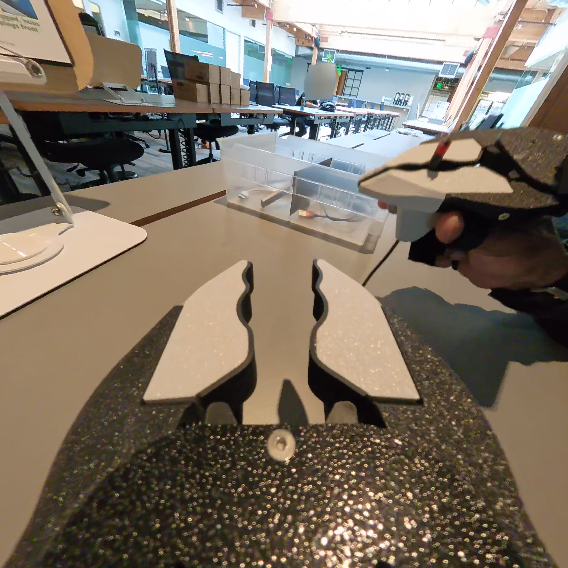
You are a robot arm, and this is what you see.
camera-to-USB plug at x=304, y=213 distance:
39.9 cm
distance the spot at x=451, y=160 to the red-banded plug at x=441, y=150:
1.7 cm
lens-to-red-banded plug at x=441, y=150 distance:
16.0 cm
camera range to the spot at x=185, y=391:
6.3 cm
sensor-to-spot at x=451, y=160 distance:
16.9 cm
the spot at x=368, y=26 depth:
498.3 cm
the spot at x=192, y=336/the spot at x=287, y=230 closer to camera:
the spot at x=192, y=336
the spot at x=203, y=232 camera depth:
35.3 cm
